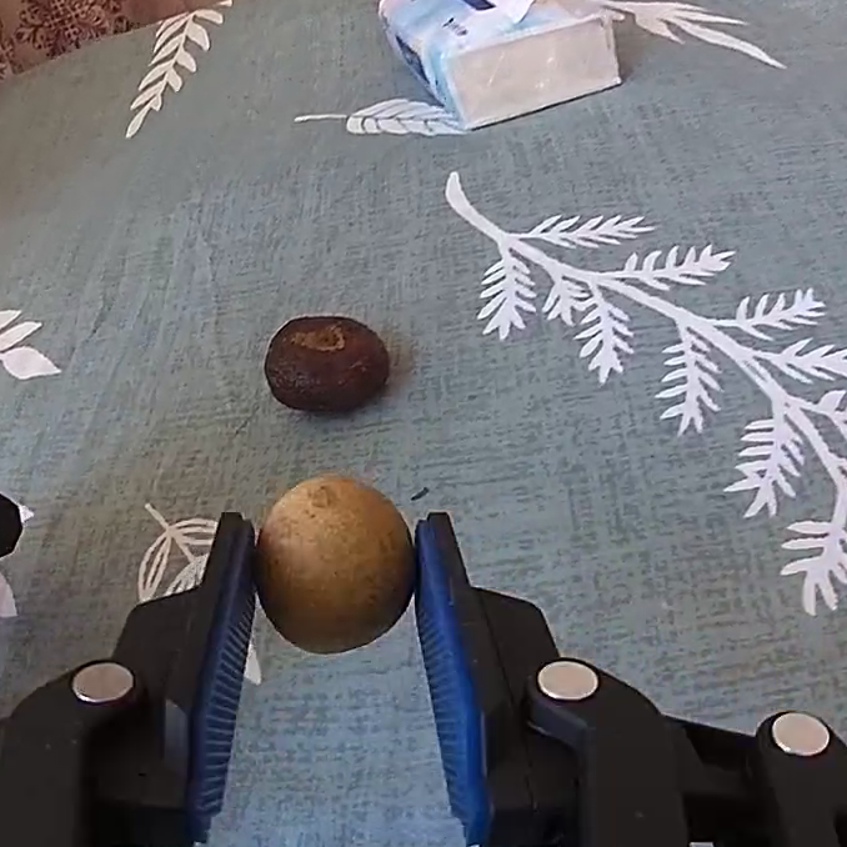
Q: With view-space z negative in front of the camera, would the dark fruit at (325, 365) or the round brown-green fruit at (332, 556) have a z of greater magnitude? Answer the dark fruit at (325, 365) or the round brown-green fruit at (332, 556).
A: The dark fruit
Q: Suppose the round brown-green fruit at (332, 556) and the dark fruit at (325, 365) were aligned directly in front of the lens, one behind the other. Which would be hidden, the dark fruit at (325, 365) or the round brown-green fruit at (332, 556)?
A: The dark fruit
